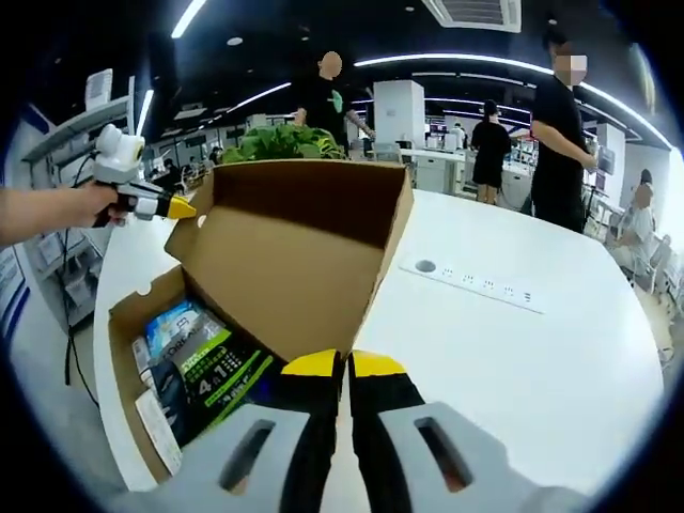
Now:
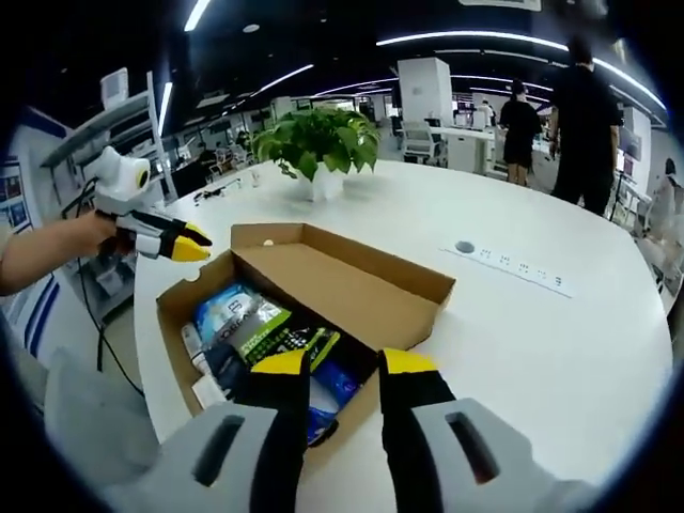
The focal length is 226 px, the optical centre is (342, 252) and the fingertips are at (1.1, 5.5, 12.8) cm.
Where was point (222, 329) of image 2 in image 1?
[168, 346]
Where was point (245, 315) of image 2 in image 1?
[190, 333]
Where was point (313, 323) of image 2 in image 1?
[250, 344]
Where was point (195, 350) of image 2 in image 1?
[143, 365]
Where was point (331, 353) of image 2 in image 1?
[262, 376]
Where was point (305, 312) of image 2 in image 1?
[242, 334]
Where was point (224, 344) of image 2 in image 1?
[169, 361]
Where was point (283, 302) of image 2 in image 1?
[224, 322]
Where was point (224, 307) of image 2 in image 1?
[173, 323]
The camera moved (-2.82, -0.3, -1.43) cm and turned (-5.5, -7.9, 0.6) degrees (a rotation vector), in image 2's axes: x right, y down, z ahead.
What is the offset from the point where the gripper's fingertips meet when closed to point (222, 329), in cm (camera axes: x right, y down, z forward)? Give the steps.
Match in image 1: (168, 346)
Lens distortion: too large to triangulate
Depth ≈ 24.9 cm
Right of the camera ≈ -15.5 cm
Down from the camera ≈ 9.9 cm
Offset = (right, down, depth) - fingertips = (-15.5, 9.9, 24.9) - (1.1, 5.5, 12.8) = (-16.6, 4.4, 12.1) cm
Between the fingers? no
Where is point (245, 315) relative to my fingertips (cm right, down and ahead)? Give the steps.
Match in image 1: (190, 333)
Lens distortion: too large to triangulate
Depth ≈ 26.2 cm
Right of the camera ≈ -12.5 cm
Down from the camera ≈ 8.1 cm
Offset = (right, down, depth) - fingertips = (-12.5, 8.1, 26.2) - (1.1, 5.5, 12.8) = (-13.6, 2.6, 13.4) cm
Between the fingers? no
